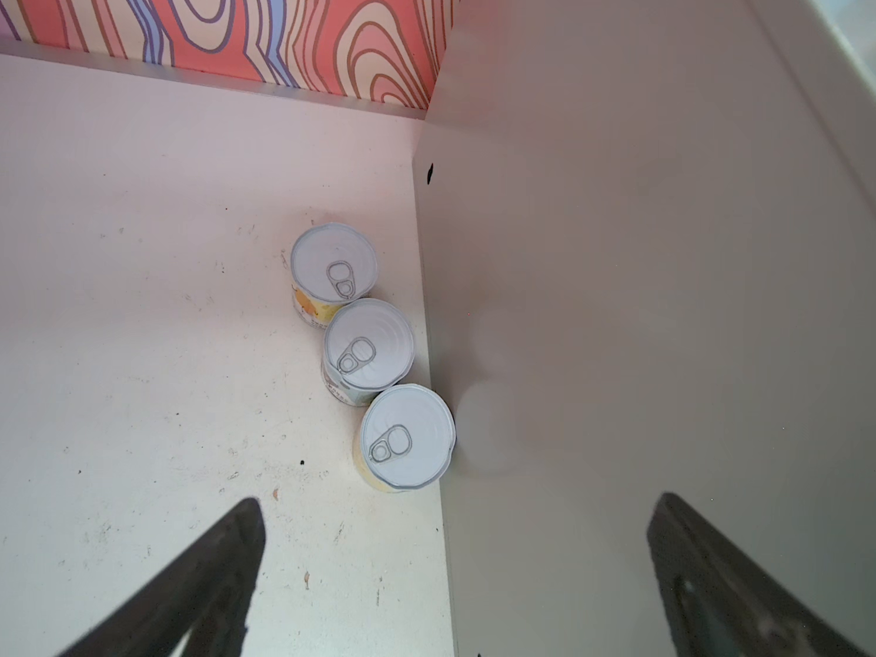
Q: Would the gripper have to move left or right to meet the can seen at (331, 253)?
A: Confirmed: left.
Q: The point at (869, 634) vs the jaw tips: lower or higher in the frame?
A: In the frame, the point at (869, 634) appears lower than the jaw tips.
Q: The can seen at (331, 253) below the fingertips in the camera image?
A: No.
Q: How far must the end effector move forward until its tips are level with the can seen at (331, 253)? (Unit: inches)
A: 10.5 inches from the fingertips.
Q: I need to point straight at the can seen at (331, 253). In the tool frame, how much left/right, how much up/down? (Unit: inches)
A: It's 4.1 inches to the left and 1.4 inches down in the gripper's frame.
